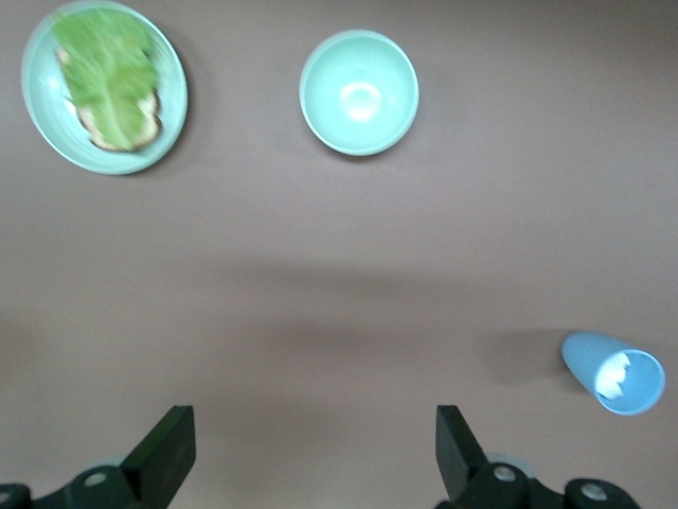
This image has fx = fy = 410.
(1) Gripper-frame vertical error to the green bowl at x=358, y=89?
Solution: Move the gripper 242 mm up.
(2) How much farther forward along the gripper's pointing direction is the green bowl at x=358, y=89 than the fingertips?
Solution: The green bowl at x=358, y=89 is 368 mm ahead.
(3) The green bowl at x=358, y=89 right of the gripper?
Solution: Yes.
